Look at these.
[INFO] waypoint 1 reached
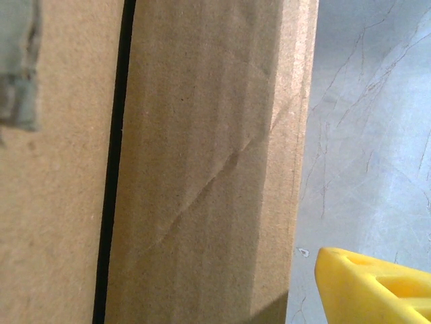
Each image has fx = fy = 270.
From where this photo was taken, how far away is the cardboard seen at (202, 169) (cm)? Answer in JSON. {"result_cm": 7.2}
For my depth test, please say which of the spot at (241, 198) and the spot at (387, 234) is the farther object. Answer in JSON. {"result": "spot at (387, 234)"}
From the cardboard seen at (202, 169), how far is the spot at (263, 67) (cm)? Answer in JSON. {"result_cm": 3.2}
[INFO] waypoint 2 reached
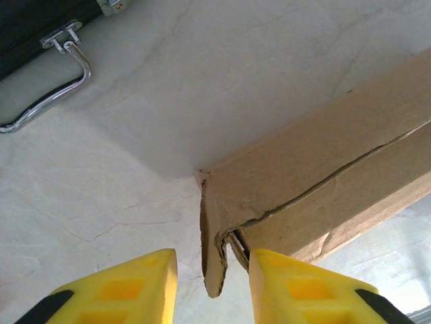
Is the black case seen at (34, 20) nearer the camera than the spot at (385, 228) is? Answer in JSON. {"result": true}
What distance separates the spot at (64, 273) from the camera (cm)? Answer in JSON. {"result_cm": 26.0}
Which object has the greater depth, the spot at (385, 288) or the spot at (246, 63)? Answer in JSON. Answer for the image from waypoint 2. {"result": "spot at (385, 288)"}
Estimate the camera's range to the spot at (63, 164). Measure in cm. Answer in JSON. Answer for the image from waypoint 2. {"result_cm": 24.7}
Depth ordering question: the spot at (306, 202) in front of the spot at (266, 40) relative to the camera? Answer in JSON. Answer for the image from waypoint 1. {"result": false}
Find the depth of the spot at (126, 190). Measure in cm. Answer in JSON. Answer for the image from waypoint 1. {"result_cm": 7.5}
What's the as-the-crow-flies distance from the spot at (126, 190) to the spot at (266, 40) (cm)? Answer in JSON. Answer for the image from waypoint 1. {"result_cm": 5.6}
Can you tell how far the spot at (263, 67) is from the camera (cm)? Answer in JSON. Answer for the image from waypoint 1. {"result_cm": 7.0}
